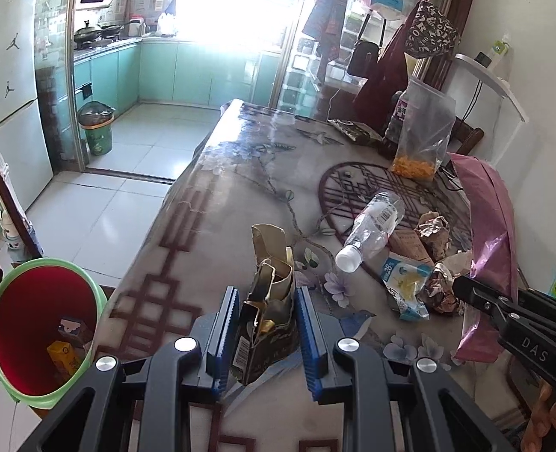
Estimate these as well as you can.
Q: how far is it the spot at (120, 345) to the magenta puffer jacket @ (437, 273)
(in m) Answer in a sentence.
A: I can't spot any magenta puffer jacket.
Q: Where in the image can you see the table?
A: (224, 183)
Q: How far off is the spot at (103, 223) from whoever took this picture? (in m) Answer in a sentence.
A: In camera coordinates, the spot at (103, 223) has a depth of 1.187 m.
